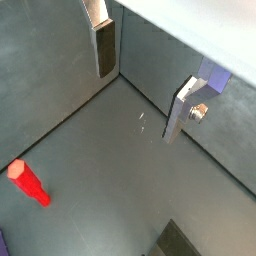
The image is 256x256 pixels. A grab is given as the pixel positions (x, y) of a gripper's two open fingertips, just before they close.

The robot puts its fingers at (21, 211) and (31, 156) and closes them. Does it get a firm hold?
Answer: Yes

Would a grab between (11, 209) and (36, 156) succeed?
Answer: Yes

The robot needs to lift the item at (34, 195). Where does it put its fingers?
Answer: [[13, 198], [39, 165]]

